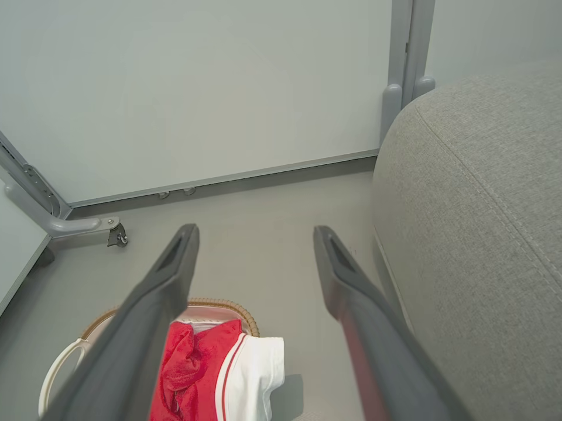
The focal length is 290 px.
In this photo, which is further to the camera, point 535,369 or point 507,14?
point 507,14

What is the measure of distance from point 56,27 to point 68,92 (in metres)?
0.14

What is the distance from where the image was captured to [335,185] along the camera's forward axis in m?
0.80

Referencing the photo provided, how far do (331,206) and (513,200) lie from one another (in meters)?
0.50

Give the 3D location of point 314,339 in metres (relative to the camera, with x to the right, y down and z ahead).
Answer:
(0.057, 0.227, 0.516)

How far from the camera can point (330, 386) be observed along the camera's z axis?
0.46 metres

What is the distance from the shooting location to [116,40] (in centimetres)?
53.9

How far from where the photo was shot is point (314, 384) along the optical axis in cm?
46.5

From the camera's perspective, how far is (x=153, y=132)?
68.3cm

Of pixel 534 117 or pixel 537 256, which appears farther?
pixel 534 117

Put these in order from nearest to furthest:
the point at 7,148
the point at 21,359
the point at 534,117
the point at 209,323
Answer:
1. the point at 534,117
2. the point at 209,323
3. the point at 21,359
4. the point at 7,148

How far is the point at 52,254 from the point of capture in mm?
774

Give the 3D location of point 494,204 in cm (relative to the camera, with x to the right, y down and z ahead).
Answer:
(17.6, -0.5, 25.7)

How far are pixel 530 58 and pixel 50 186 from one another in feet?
4.02

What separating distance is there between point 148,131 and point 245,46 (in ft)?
1.01

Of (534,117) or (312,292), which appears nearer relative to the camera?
(534,117)

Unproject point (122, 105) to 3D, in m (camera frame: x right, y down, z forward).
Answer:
(-0.371, -0.247, 0.631)

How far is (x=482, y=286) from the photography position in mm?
245

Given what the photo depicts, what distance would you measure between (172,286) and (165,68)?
2.090 ft

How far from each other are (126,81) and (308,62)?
39.7 cm

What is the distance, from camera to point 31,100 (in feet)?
1.97

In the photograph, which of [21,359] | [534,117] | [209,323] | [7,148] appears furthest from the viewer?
[7,148]

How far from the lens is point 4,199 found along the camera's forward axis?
61.1 centimetres
